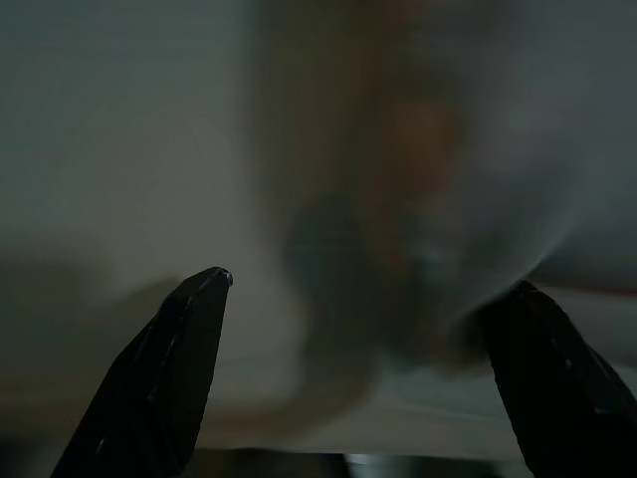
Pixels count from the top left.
Q: How far away does pixel <356, 360> sit from the point where this was shot?
A: 13 cm
Q: What's the depth of pixel <357, 416> in this frame?
A: 14 cm
Q: Tell me: pixel <170, 393> or pixel <275, 358>, which is nearer the camera?
A: pixel <170, 393>
Q: What is the distance between the camera and pixel <589, 377>?
A: 7 cm
Q: How far into the scene is pixel <191, 399>, counting from the camera?
A: 8 cm
